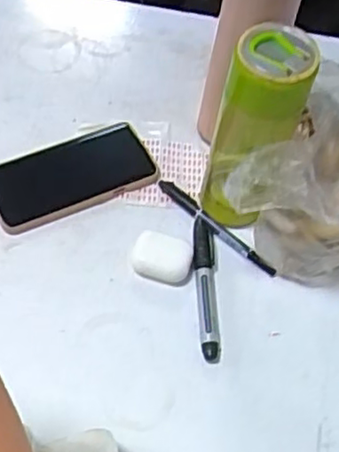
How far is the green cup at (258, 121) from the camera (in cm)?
56.2
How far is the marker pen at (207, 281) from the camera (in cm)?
57.7
